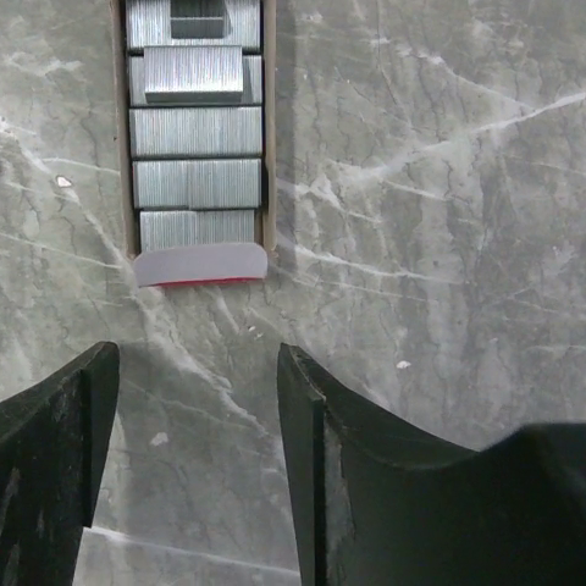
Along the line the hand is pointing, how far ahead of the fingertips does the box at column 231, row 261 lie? approximately 0.016 m
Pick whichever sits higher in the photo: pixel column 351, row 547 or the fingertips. the fingertips
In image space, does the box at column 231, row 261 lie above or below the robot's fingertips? above
